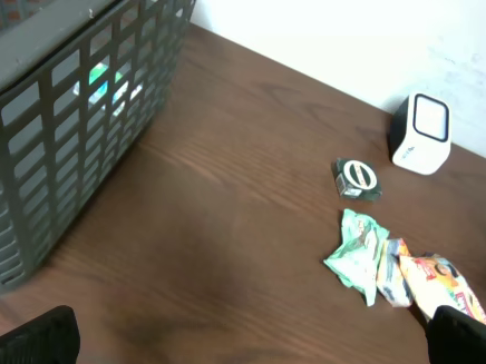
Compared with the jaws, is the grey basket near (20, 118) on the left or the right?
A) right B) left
B)
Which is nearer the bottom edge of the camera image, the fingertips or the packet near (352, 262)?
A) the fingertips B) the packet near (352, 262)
A)
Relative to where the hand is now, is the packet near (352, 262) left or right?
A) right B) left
A)
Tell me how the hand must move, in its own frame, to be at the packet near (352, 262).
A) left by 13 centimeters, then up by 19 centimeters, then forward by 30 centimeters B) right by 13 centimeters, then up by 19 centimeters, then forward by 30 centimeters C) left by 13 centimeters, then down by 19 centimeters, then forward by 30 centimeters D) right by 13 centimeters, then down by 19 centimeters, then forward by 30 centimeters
D)
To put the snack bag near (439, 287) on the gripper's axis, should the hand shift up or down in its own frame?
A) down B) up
A)
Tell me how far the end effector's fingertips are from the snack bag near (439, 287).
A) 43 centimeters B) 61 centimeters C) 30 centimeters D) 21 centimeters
A)
